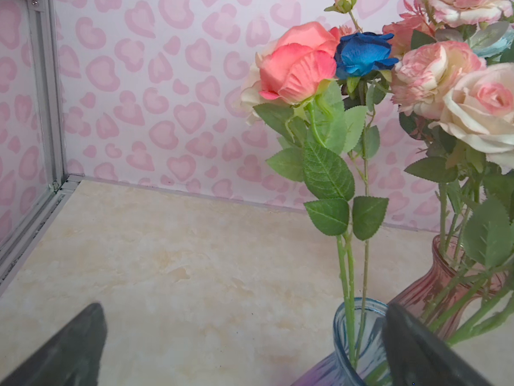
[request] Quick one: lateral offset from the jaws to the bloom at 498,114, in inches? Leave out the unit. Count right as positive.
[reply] +7.6
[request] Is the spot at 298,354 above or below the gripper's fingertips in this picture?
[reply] below
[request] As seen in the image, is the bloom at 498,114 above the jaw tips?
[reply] yes
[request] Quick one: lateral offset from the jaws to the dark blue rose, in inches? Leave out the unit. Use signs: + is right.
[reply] +4.4
